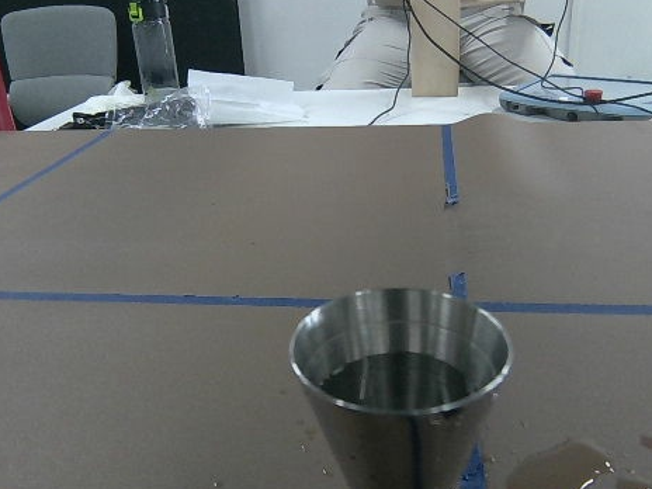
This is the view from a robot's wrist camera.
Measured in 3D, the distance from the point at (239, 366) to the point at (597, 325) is 19 cm.
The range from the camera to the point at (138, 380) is 33 cm.
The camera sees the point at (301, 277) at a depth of 42 cm.
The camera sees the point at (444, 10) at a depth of 125 cm.
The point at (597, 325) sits 35 cm from the camera.
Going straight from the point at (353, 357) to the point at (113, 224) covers 40 cm.
